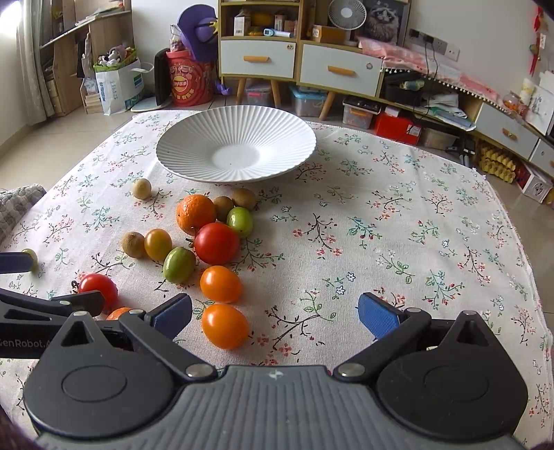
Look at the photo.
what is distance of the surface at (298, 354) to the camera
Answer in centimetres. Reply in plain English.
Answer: From where the picture was taken, the surface at (298, 354) is about 18.5 cm away.
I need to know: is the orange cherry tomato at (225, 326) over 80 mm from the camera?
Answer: yes
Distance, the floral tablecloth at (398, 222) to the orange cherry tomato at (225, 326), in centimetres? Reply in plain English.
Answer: The vector from the floral tablecloth at (398, 222) to the orange cherry tomato at (225, 326) has a length of 23.0 cm.
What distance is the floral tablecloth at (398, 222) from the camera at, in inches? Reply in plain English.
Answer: From where the picture was taken, the floral tablecloth at (398, 222) is about 11.2 in away.
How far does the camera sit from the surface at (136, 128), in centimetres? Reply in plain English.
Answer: From where the picture was taken, the surface at (136, 128) is about 42.4 cm away.
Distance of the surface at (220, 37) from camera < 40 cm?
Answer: no
